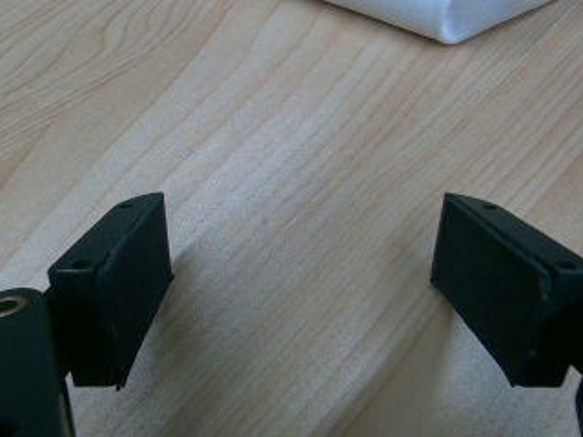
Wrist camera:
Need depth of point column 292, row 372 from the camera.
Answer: Its depth is about 9.3 cm.
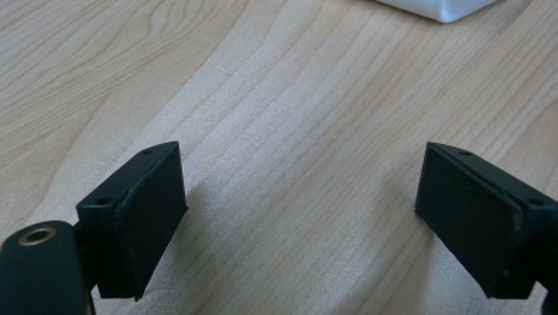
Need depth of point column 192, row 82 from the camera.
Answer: Its depth is about 12.4 cm.
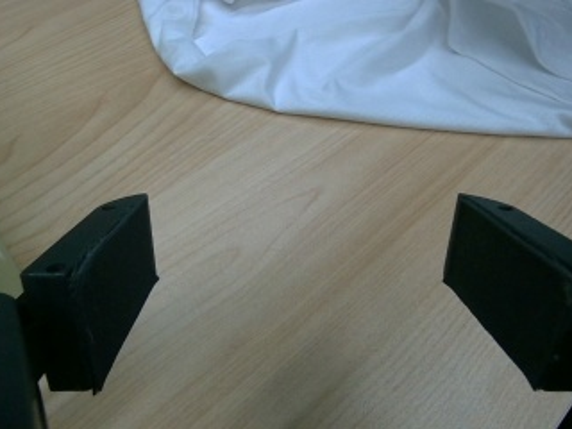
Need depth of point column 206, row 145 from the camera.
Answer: Its depth is about 20.2 cm.
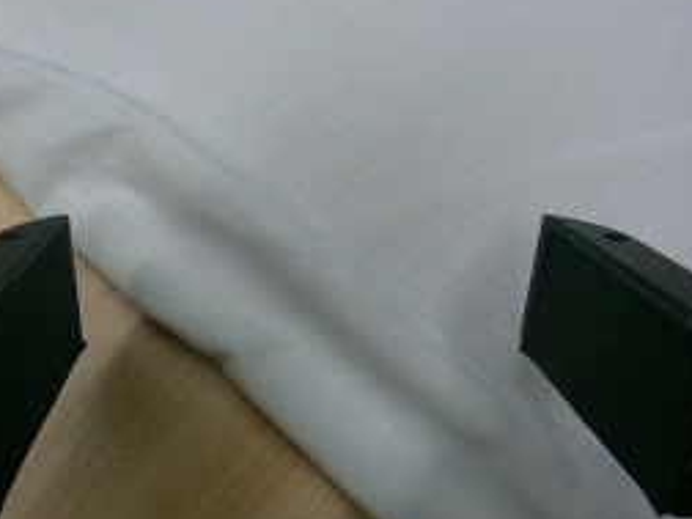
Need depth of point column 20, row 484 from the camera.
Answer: Its depth is about 9.6 cm.
